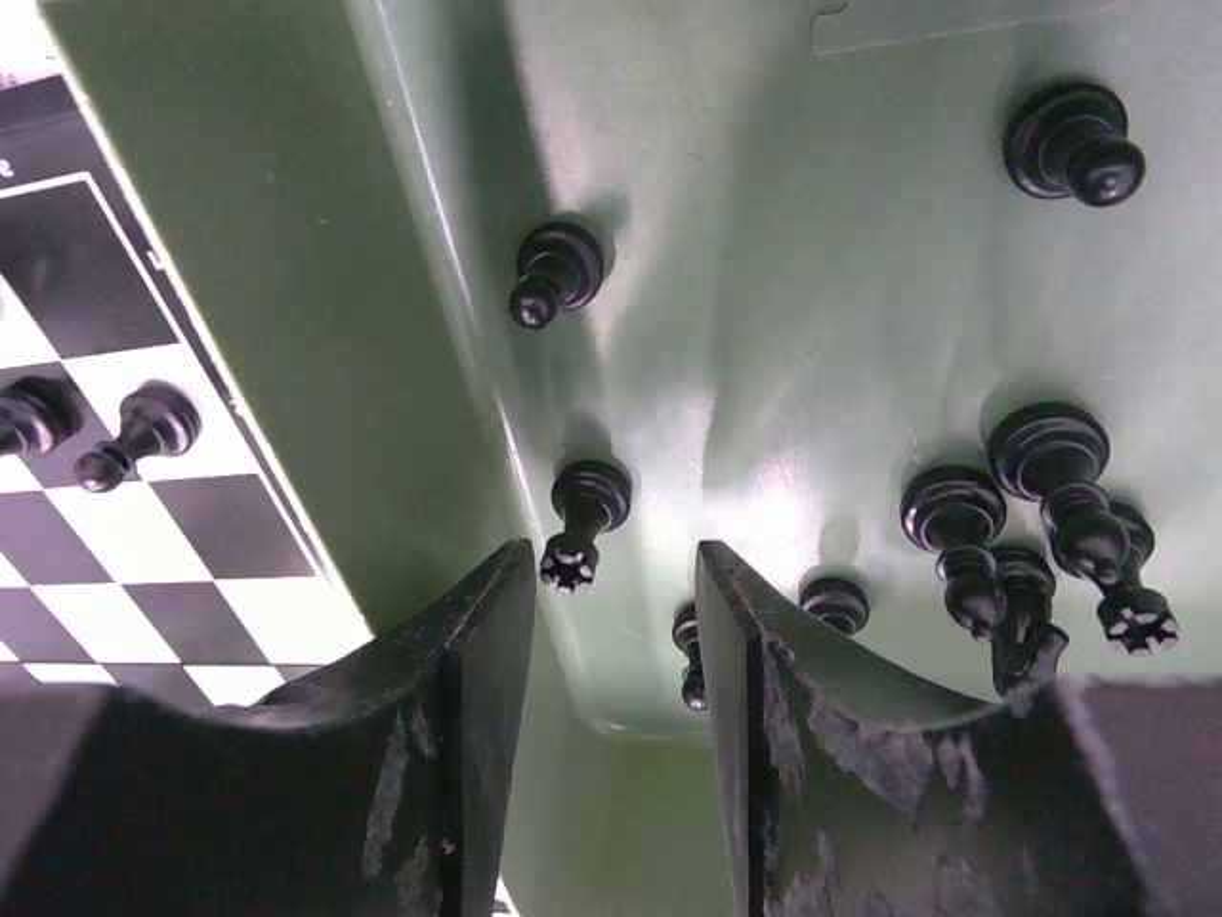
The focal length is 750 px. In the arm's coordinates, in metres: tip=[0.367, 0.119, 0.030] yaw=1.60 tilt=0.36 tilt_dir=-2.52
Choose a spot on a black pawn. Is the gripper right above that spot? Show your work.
Black pawn: at (159, 421)
Going straight down, the gripper lands at: (618, 537)
Error right in the picture ≈ -0.092 m
Error up in the picture ≈ 0.024 m
Picture right, in the arm's axes = (cos(yaw), sin(yaw)) = (cos(1.60), sin(1.60)) = (-0.029, 1.000)
Picture up, in the arm's axes = (-sin(yaw), cos(yaw)) = (-1.000, -0.029)
Move = error right × picture right + error up × picture up = -0.092 × (-0.029, 1.000) + 0.024 × (-1.000, -0.029) = (-0.021, -0.093) m
Goal = tip + move = (0.367, 0.119) + (-0.021, -0.093) = (0.346, 0.026) m
Length of the move = √((-0.021)² + (-0.093)²) = 0.095 m
Lined up (within 0.02 m)? 0.095 ≥ 0.02, so no
